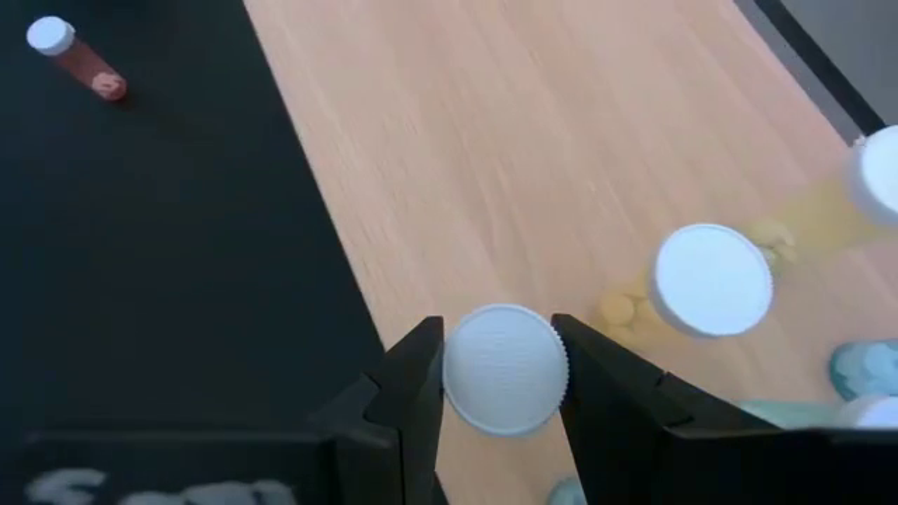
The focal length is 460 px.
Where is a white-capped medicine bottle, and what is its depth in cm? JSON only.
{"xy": [505, 368], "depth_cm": 9.1}
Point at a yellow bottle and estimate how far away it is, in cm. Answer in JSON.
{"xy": [714, 282], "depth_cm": 10.2}
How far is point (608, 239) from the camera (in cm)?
16.9
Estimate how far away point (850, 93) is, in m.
1.298
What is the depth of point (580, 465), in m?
0.086
